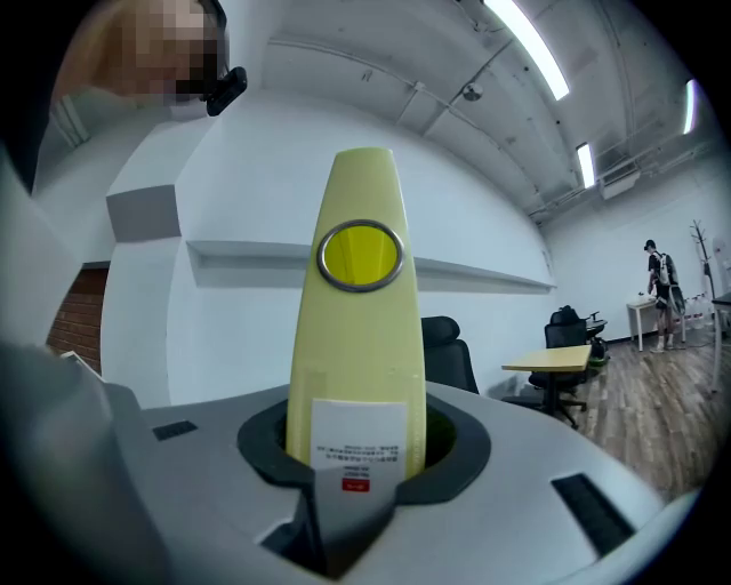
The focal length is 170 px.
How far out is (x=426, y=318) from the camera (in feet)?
3.316

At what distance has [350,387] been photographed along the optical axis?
66 mm

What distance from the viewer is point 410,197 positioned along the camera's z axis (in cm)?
106.2

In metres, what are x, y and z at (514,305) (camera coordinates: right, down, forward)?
(1.766, 0.175, 1.666)

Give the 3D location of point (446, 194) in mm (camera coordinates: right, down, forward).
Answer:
(686, -821, 1281)

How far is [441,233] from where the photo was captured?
3.580 feet

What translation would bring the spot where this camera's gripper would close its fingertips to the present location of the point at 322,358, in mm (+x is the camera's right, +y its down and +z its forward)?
(-12, -23, -35)

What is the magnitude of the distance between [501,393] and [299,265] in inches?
78.63

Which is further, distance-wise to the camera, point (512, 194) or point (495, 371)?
point (512, 194)

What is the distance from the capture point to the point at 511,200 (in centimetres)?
231.4

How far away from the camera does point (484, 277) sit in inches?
56.95

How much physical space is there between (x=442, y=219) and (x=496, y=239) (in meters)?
0.868

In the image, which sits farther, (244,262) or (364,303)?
(244,262)

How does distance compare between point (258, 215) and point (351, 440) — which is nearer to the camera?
point (351, 440)

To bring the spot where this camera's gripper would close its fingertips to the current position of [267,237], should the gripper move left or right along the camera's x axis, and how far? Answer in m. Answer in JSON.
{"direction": "left", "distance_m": 0.395}

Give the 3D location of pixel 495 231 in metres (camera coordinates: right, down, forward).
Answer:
(1.394, -0.642, 1.545)

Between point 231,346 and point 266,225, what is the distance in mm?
542

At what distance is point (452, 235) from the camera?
3.763 ft

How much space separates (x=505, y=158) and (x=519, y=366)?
104.83 inches

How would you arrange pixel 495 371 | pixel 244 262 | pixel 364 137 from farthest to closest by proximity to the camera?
pixel 495 371 → pixel 364 137 → pixel 244 262

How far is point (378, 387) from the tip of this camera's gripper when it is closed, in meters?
0.043

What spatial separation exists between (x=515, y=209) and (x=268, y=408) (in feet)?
12.343

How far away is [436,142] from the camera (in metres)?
1.610

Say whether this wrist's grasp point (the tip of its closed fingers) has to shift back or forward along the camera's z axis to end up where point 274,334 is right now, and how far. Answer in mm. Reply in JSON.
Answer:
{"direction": "forward", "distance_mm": 598}

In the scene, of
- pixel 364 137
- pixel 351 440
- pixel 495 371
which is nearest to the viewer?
pixel 351 440

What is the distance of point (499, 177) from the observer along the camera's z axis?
2.005m

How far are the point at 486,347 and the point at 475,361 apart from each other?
200 mm
